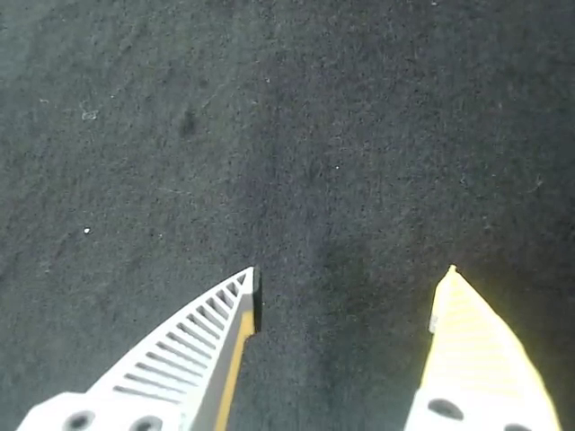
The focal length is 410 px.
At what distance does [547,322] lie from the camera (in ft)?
0.435

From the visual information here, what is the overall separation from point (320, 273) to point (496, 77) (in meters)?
0.097

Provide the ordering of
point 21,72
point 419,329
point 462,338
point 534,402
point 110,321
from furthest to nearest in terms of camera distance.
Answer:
point 21,72 > point 110,321 > point 419,329 > point 462,338 > point 534,402

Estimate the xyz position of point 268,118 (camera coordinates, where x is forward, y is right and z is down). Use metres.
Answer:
(0.169, -0.004, -0.038)

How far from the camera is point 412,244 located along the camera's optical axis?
146 mm

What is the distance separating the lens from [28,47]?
0.677 ft

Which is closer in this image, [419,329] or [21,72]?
[419,329]

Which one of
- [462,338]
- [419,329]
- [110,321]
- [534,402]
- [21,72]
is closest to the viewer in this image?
[534,402]

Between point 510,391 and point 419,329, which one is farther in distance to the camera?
point 419,329

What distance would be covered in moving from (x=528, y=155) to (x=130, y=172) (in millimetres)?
156

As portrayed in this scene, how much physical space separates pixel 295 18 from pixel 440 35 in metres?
0.059

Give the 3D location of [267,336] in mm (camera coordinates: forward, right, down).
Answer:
(152, -4, 47)

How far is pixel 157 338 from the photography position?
9.4 centimetres

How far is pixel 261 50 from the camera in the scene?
0.175 meters

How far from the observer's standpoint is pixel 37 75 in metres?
0.201

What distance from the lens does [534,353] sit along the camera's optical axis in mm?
132

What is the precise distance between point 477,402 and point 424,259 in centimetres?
7.4

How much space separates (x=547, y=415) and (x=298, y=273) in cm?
9.1

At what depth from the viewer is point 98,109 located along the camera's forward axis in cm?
18.9

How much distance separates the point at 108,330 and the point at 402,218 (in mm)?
125

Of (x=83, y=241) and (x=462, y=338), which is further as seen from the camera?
(x=83, y=241)

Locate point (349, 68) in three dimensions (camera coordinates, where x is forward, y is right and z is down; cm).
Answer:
(16.5, 2.9, -5.7)

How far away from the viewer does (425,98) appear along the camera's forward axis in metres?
0.156
